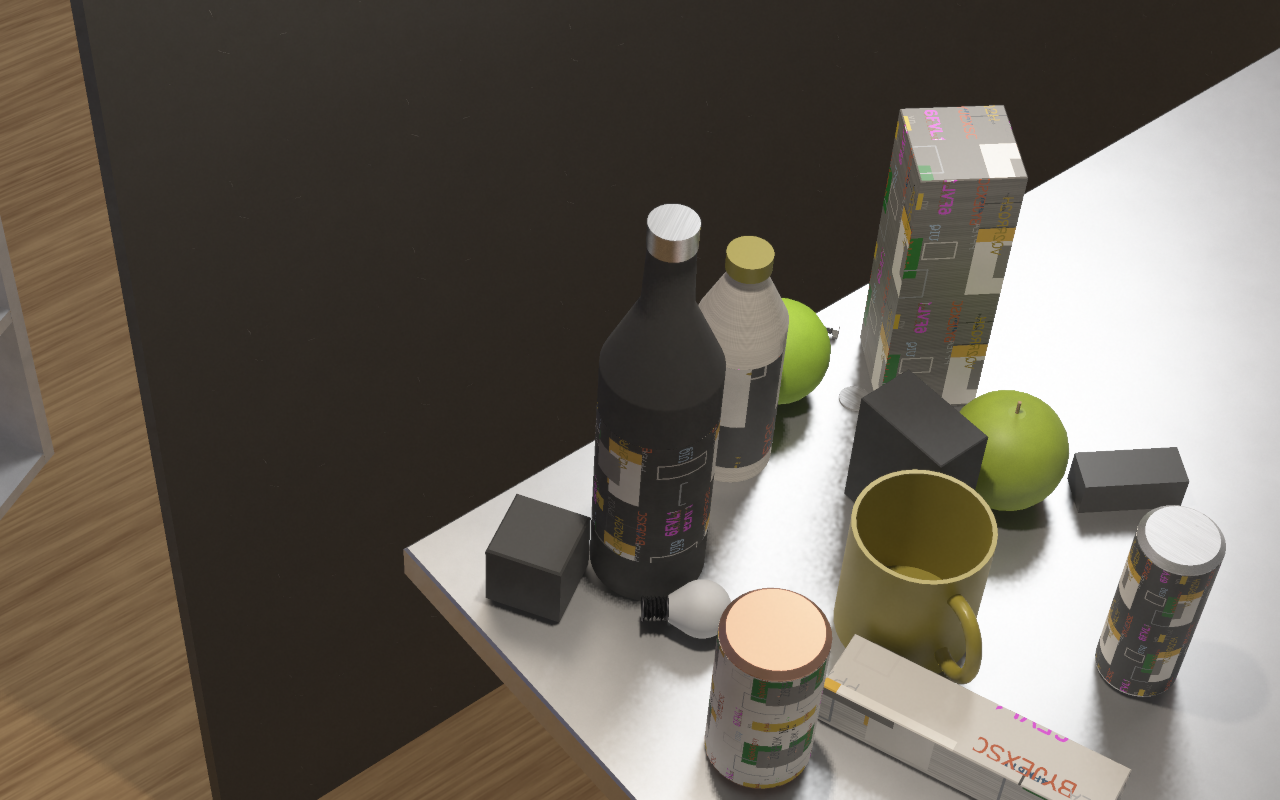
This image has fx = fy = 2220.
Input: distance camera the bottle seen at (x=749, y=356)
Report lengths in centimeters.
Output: 141
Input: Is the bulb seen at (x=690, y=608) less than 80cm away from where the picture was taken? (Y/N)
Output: N
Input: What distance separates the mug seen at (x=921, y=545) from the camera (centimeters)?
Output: 144
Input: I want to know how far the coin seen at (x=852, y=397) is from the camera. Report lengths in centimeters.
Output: 156
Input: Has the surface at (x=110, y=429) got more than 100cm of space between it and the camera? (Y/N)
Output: Y
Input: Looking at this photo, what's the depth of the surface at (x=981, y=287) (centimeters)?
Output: 147
